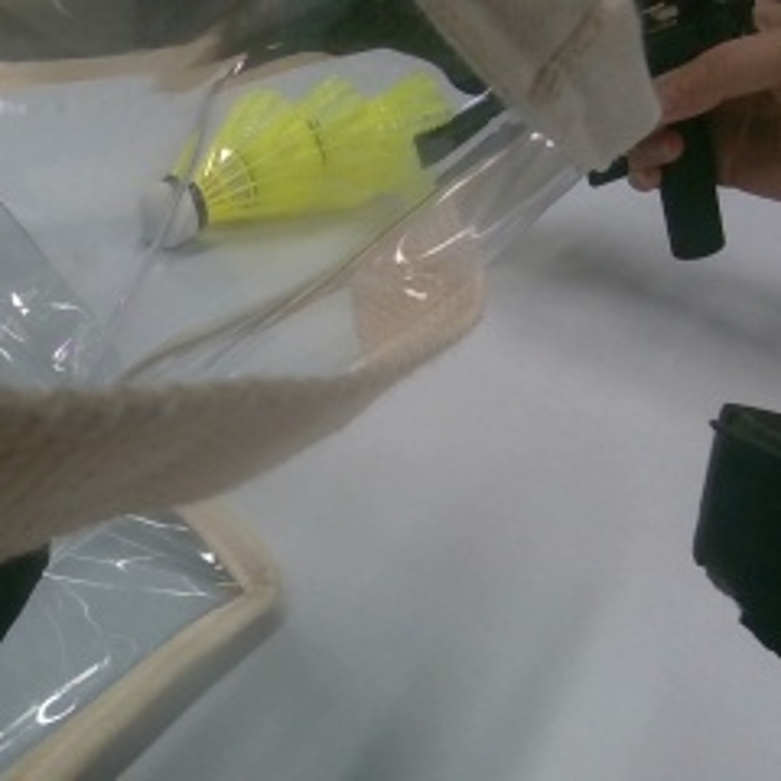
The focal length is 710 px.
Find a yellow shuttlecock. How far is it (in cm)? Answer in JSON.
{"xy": [310, 154], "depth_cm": 32.0}
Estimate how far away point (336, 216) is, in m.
0.34
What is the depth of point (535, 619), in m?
0.19
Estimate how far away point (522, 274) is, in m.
0.34
